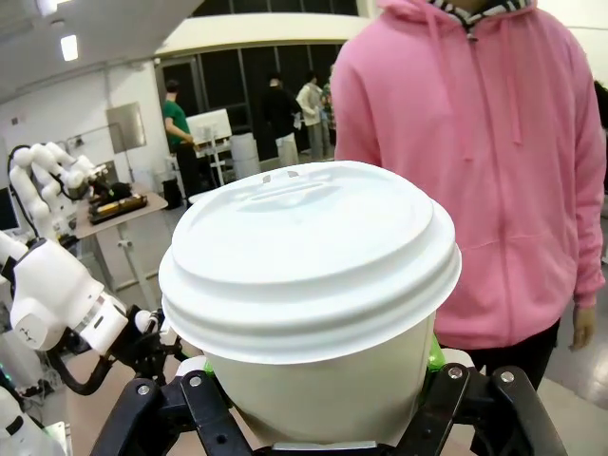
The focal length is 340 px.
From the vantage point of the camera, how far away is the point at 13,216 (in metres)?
2.128

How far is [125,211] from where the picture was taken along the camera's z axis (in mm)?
1910

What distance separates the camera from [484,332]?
18.84 inches

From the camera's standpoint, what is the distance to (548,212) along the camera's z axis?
0.394 metres

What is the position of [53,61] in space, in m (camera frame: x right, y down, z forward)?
(-3.541, -2.466, 3.502)

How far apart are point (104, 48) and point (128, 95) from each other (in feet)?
4.851

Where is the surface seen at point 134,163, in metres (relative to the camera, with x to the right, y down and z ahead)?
(-3.112, -1.317, 5.731)

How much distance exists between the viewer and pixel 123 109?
536.2 centimetres

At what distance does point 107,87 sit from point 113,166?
4.774 feet

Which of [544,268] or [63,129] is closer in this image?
[544,268]

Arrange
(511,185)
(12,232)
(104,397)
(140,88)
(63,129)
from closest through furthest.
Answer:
(511,185) → (104,397) → (12,232) → (63,129) → (140,88)

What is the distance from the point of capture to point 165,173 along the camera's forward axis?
19.457 ft

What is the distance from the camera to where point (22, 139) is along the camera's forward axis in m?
4.372

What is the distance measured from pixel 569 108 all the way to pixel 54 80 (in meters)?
6.706

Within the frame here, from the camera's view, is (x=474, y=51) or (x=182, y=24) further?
(x=182, y=24)

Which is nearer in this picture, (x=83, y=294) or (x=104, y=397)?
(x=83, y=294)

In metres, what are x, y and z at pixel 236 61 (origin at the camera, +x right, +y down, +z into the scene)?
(-1.360, -3.476, 6.211)

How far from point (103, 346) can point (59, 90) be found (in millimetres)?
6344

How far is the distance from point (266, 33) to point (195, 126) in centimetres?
304.5

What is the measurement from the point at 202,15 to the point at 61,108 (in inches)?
121.46

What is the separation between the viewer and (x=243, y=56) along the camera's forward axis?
6.251m

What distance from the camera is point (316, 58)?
22.838 ft

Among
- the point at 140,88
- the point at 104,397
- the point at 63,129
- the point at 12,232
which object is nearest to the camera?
the point at 104,397
